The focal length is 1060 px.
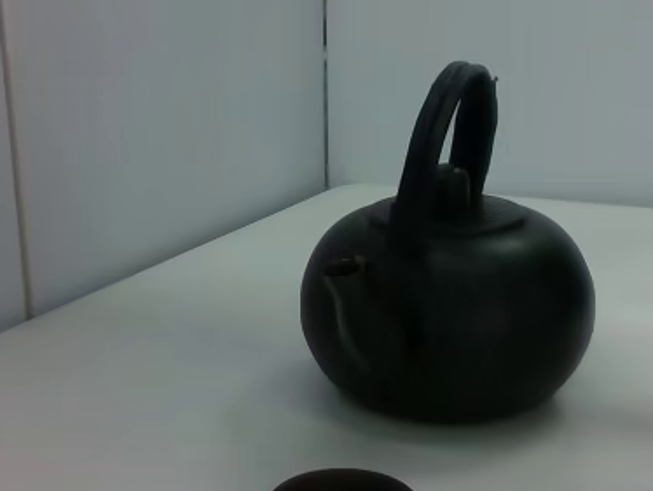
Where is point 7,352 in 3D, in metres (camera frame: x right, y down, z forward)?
(-0.174, 0.058, 0.574)

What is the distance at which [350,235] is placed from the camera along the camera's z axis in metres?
0.479

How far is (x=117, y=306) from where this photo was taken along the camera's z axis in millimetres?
649

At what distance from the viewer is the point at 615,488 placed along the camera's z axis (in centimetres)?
41.9

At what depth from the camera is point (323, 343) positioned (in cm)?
47.3

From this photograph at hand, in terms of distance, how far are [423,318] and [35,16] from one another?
0.309m

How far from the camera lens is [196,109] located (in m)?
0.764

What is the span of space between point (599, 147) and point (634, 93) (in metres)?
0.051

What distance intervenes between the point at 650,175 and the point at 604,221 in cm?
7.0

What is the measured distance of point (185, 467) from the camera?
440 millimetres

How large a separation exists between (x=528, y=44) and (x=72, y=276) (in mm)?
426

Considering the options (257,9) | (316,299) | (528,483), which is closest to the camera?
(528,483)

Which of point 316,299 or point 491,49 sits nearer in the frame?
point 316,299

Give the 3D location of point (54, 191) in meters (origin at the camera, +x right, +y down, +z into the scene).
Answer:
(-0.164, -0.033, 0.636)

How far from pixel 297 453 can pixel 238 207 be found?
0.407 meters

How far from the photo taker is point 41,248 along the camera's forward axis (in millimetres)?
631

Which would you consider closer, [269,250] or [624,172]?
[269,250]

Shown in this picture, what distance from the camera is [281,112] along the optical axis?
0.880 m

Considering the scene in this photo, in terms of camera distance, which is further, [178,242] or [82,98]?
[178,242]

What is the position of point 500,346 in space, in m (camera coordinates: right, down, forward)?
(0.072, 0.042, 0.445)

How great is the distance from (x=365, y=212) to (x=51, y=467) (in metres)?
0.182

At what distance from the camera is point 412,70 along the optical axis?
3.012 ft

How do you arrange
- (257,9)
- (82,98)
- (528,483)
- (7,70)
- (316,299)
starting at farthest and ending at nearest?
1. (257,9)
2. (82,98)
3. (7,70)
4. (316,299)
5. (528,483)
